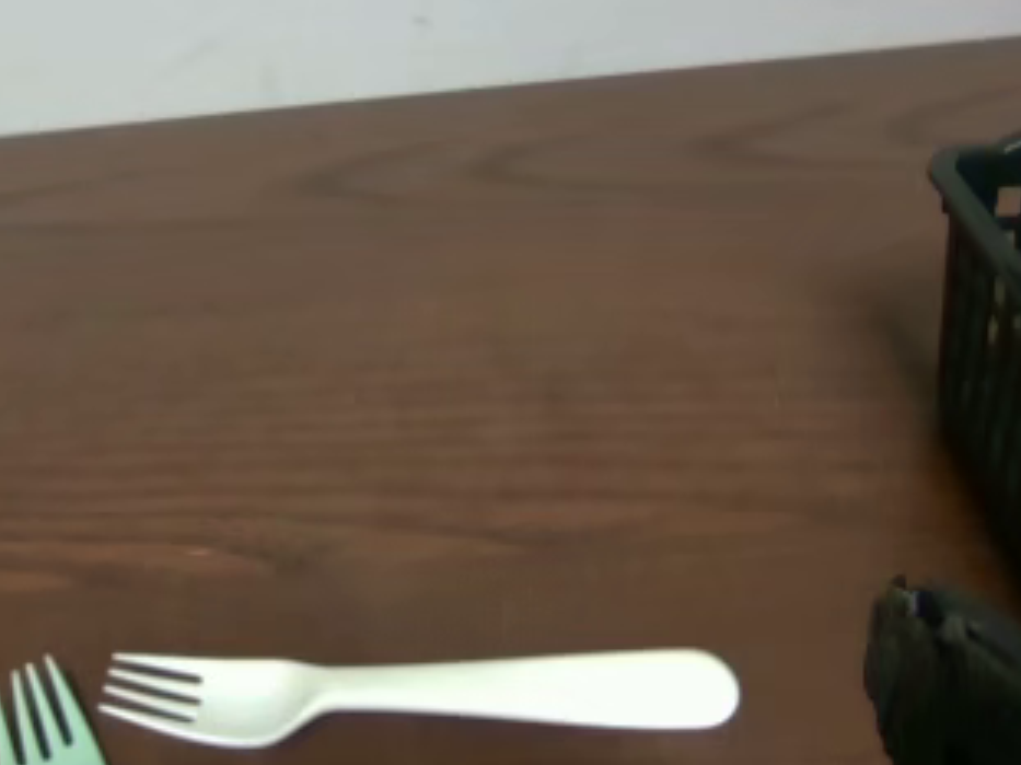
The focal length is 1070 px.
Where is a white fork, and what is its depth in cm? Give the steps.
Location: (421, 694)
Endpoints: (103, 702), (740, 694)
Size in pixels = sqrt((740 - 103)^2 + (702 - 694)^2) = 637 px
Real size ≈ 16.6 cm
Distance from the camera = focal length * real size / size in pixels = 1070 * 16.6 / 637 = 27.9 cm
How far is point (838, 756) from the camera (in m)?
0.254
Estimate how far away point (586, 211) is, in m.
0.480
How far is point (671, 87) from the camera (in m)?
0.581
